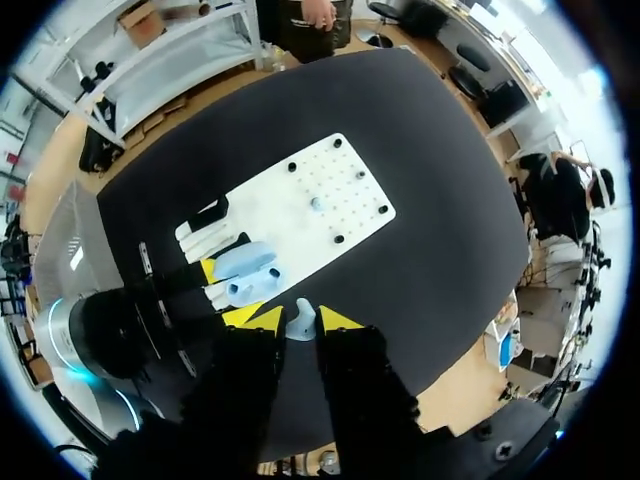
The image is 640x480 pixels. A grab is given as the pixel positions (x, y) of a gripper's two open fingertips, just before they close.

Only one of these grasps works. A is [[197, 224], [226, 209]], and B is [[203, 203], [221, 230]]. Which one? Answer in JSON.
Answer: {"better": "B", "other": "too_narrow"}

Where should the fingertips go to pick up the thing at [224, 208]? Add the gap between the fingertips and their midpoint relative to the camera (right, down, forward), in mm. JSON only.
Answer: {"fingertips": [[206, 204], [220, 229]], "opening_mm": 43, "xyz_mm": [-131, -23, 272]}

